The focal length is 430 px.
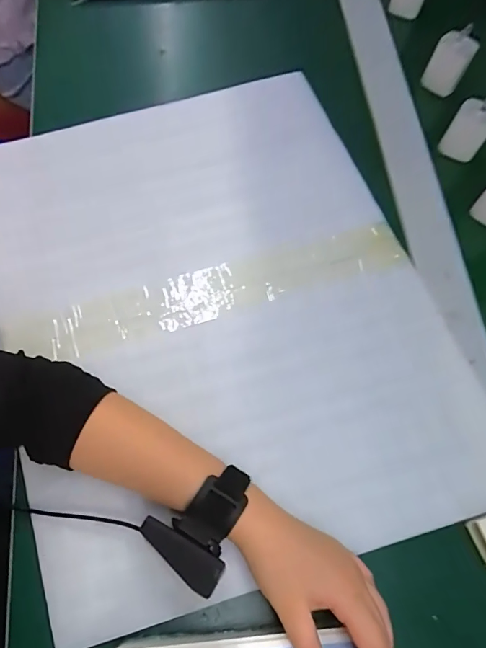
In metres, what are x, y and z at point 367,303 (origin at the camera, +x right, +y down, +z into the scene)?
(0.119, -0.014, 0.456)

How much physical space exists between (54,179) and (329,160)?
301 millimetres

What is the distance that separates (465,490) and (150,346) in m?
0.30

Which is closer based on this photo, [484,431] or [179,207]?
[484,431]

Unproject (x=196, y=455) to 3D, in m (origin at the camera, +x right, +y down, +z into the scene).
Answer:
(-0.036, 0.104, 0.322)

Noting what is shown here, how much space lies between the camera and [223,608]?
1.012ft

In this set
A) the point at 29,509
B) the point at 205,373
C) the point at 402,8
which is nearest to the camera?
the point at 29,509

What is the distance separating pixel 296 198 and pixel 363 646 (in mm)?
423

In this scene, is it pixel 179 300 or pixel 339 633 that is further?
pixel 179 300

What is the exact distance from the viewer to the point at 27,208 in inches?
18.27

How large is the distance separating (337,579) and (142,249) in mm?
355

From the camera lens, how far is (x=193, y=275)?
0.45m

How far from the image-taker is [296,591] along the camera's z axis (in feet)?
0.88

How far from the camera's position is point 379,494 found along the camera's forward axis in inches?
14.52

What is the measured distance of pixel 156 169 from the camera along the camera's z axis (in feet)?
1.67

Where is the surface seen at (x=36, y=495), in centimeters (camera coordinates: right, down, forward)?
(-17.4, 14.5, 32.6)

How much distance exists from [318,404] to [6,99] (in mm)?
898

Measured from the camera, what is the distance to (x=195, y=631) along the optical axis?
301mm

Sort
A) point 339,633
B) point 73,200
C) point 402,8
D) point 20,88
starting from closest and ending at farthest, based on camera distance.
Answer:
point 339,633
point 73,200
point 402,8
point 20,88

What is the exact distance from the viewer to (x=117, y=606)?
0.29m

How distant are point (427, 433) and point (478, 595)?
0.14 m

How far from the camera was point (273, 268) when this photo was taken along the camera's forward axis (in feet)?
1.51

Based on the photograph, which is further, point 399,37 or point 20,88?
point 20,88
